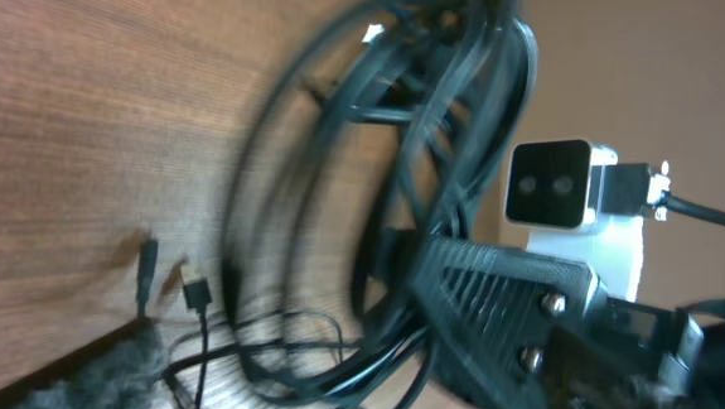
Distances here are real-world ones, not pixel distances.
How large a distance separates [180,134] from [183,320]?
0.115 meters

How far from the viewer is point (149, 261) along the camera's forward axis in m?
0.235

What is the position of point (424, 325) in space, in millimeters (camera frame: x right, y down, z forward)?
(22, 42, 145)

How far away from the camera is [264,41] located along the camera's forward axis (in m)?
0.299

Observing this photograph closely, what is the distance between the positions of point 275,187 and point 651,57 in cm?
66.4

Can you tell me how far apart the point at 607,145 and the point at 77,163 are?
2.435 ft

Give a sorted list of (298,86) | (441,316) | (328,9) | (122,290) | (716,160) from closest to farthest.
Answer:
1. (441,316)
2. (122,290)
3. (298,86)
4. (328,9)
5. (716,160)

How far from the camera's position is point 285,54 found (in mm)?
317

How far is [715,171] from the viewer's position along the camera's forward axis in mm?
613

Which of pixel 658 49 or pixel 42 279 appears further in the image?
pixel 658 49

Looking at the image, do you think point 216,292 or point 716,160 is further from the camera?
point 716,160

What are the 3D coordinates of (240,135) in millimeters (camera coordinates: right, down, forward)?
(-86, -48, 285)

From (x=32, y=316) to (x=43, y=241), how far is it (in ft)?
0.116

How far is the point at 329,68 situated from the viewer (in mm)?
361

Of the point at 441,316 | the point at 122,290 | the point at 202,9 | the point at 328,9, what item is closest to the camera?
the point at 441,316

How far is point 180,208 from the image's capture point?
25.0 centimetres

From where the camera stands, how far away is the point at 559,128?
2.392ft

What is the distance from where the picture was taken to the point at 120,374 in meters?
0.080

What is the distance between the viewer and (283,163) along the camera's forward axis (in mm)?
319

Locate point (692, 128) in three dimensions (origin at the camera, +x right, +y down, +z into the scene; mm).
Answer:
(506, -117, 625)

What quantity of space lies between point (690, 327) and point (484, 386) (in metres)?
0.079

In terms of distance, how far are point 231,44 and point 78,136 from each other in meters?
0.118
